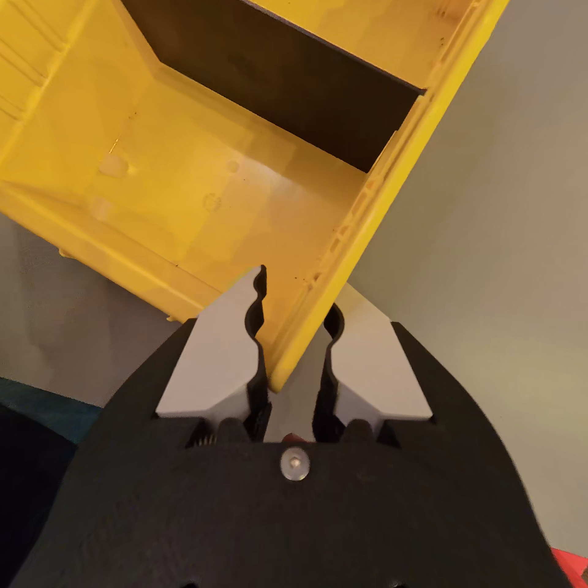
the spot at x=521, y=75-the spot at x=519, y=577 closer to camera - The spot at x=519, y=577.
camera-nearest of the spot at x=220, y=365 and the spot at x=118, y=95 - The spot at x=220, y=365.
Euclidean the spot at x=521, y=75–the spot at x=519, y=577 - 0.279m.
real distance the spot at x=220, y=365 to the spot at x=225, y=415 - 0.015m.
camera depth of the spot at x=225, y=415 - 0.065m.
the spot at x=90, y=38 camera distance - 0.149m.
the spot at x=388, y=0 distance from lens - 0.182m.
